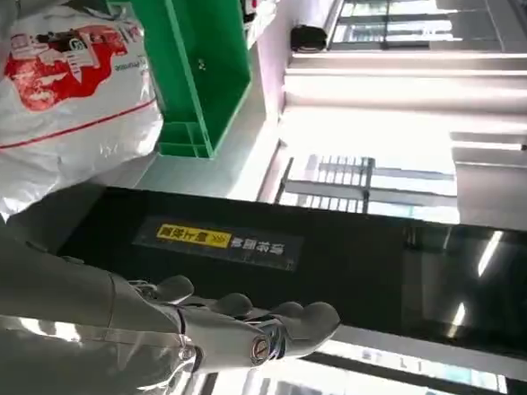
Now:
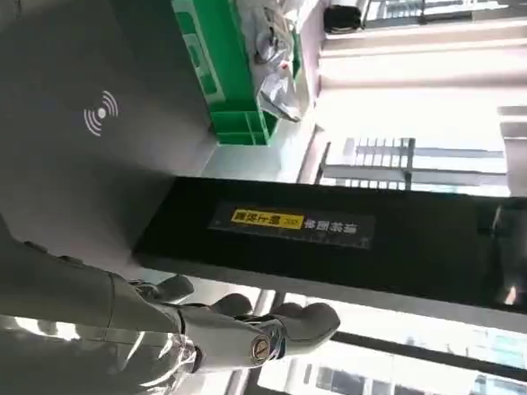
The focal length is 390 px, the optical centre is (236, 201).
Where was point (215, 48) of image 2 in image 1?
[155, 55]
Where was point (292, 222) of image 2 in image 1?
[219, 240]
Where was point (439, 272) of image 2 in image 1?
[362, 298]
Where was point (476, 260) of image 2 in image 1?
[399, 287]
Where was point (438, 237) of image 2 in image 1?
[364, 261]
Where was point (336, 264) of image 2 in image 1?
[259, 287]
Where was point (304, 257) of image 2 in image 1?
[228, 278]
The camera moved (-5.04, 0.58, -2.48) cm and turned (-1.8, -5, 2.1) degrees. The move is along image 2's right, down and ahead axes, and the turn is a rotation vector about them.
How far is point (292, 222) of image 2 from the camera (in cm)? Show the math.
Same point in image 1: (219, 240)
Lens distortion: small
Without the rotation = (219, 240) rotated by (1.8, 5, -2.1) degrees = (254, 228)
Parallax in x = 254 − 292 = -38 px
Pixels from centre = 254 − 236 = 18 px
Depth = (focal length × move right − pixels from centre × move ahead) / parallax = (390 × (-5.04) − 18 × (-2.48)) / (-38) = (-1965.6 − (-44.64)) / (-38) = -1920.96 / (-38) = 50.6 cm
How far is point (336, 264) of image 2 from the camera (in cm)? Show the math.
Same point in image 1: (259, 287)
Lens distortion: small
Without the rotation = (259, 287) rotated by (1.8, 5, -2.1) degrees = (296, 273)
Parallax in x = 296 − 336 = -40 px
Pixels from centre = 296 − 236 = 60 px
Depth = (focal length × move right − pixels from centre × move ahead) / parallax = (390 × (-5.04) − 60 × (-2.48)) / (-40) = (-1965.6 − (-148.8)) / (-40) = -1816.8 / (-40) = 45.4 cm
